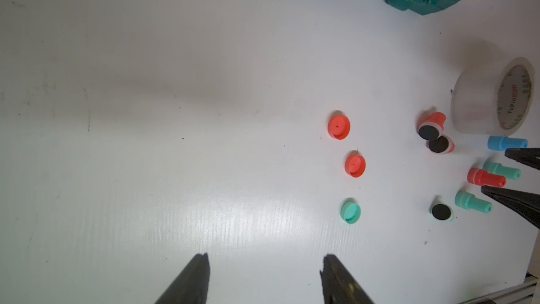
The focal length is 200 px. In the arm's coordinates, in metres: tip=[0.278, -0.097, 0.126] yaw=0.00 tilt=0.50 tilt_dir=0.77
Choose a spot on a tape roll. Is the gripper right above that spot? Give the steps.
Tape roll: pixel (492, 93)
Where the gripper would land: (224, 191)
Offset right in the image ≈ 0.338 m
Offset up in the image ≈ 0.101 m
Image right, in the arm's axes = (cos(yaw), sin(yaw)) = (cos(0.00), sin(0.00)) = (1.000, 0.000)
Image up, in the arm's axes = (-sin(yaw), cos(yaw)) = (0.000, 1.000)
Move = offset right × image right + offset up × image up = 0.338 × (1.000, 0.000) + 0.101 × (0.000, 1.000) = (0.338, 0.101) m
New position = tip + move = (0.278, -0.097) + (0.338, 0.101) = (0.616, 0.004) m
Length of the move = √(0.338² + 0.101²) = 0.353 m
Lined up (within 0.02 m)? 0.353 ≥ 0.02, so no
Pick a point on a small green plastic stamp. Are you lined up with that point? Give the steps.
Small green plastic stamp: pixel (466, 201)
Where the gripper would land: (224, 191)
Offset right in the image ≈ 0.388 m
Offset up in the image ≈ -0.054 m
Image right, in the arm's axes = (cos(yaw), sin(yaw)) = (cos(0.00), sin(0.00)) = (1.000, 0.000)
Image up, in the arm's axes = (-sin(yaw), cos(yaw)) = (0.000, 1.000)
Move = offset right × image right + offset up × image up = 0.388 × (1.000, 0.000) + (-0.054) × (0.000, 1.000) = (0.388, -0.054) m
New position = tip + move = (0.278, -0.097) + (0.388, -0.054) = (0.666, -0.151) m
Length of the move = √(0.388² + (-0.054)²) = 0.392 m
Lined up (within 0.02 m)? 0.392 ≥ 0.02, so no
